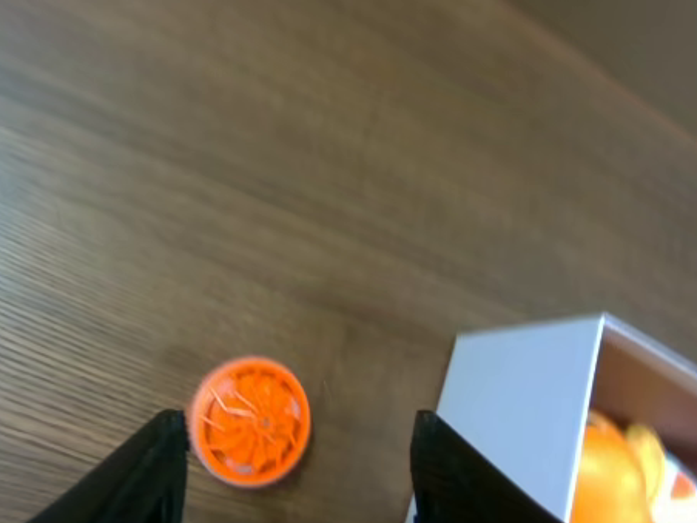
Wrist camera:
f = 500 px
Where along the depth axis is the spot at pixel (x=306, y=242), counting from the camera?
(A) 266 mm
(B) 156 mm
A
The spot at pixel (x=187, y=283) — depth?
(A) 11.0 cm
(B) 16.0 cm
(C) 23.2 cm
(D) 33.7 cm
C
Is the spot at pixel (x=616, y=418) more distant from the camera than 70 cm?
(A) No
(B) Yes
A
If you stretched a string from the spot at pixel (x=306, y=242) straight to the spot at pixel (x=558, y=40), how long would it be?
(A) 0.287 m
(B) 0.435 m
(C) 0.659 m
A
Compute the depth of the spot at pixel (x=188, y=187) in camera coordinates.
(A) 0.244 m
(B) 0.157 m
A
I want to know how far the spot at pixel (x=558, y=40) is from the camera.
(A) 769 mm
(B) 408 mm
B
